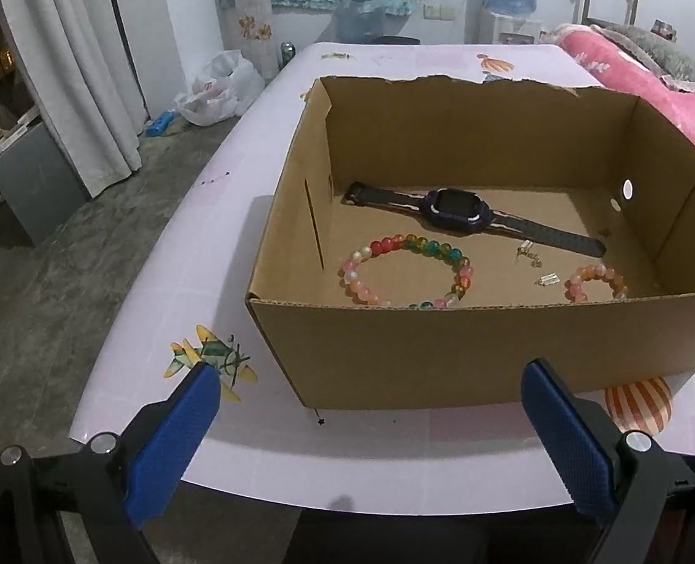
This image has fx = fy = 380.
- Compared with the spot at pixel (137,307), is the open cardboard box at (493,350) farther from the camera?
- no
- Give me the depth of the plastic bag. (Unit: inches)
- That's 56.9 inches.
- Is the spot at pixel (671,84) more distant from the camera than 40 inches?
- no
